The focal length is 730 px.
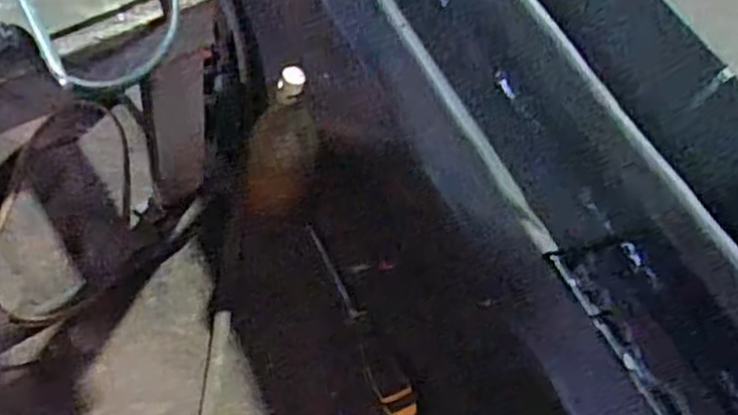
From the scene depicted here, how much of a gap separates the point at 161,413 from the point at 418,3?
1.389 feet

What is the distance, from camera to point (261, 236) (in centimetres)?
74.7

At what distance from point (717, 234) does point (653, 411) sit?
107 millimetres

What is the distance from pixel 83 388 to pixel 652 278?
470 millimetres

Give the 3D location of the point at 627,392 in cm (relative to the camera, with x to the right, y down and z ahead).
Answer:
(15.3, 11.1, 45.5)

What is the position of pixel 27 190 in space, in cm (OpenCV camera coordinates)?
(-36.0, -1.9, 73.1)

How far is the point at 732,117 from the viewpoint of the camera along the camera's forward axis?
1.637 feet

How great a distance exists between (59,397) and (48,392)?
1.1cm

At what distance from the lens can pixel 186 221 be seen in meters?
0.73

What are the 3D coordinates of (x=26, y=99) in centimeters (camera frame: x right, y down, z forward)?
(-23.3, -7.4, 47.3)

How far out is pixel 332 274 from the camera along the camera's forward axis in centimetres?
72.7

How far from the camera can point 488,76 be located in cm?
59.9

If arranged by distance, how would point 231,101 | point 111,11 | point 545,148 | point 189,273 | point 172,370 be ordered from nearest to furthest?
1. point 111,11
2. point 545,148
3. point 172,370
4. point 189,273
5. point 231,101

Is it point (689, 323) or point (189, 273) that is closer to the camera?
point (689, 323)

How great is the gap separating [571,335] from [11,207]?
1.797ft

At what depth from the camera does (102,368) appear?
63.6 centimetres

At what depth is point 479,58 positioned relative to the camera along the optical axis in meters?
0.60

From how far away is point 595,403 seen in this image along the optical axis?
19.28 inches

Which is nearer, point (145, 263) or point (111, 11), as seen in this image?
point (111, 11)

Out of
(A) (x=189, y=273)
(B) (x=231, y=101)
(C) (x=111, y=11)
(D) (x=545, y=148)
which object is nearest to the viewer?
(C) (x=111, y=11)

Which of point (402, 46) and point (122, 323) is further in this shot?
point (122, 323)

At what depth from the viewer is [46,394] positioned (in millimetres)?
614

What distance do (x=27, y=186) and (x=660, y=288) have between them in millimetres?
600
